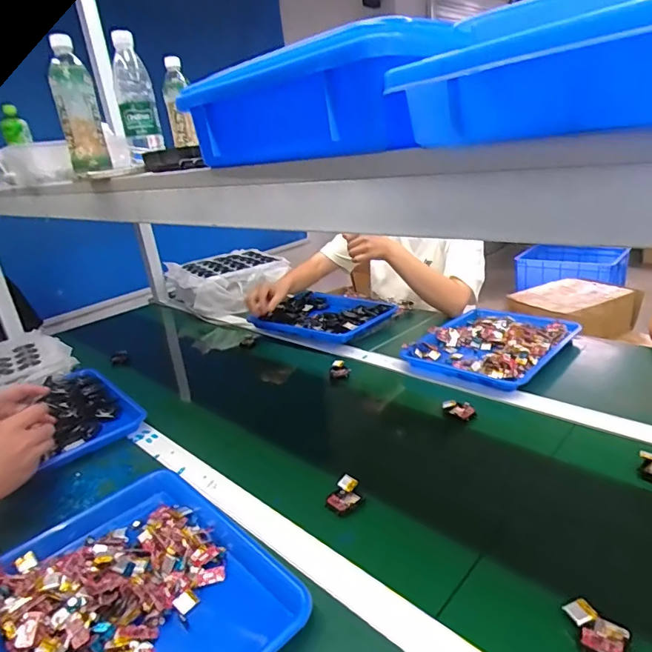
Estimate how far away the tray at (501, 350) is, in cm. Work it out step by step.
Edges: (400, 356), (581, 328)
Physical size ≈ 37.9 cm
Apparent size = √((581 − 400)² + (356 − 328)²) = 183 px
Focal length ≈ 470 px
Distance = focal length × physical size / apparent size = 470 × 37.9 / 183 = 97.3 cm
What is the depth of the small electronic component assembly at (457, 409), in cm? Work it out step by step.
Edges: (442, 404), (475, 415)
Physical size ≈ 5.9 cm
Apparent size = √((475 − 442)² + (415 − 404)²) = 35 px
Distance = focal length × physical size / apparent size = 470 × 5.9 / 35 = 79.2 cm
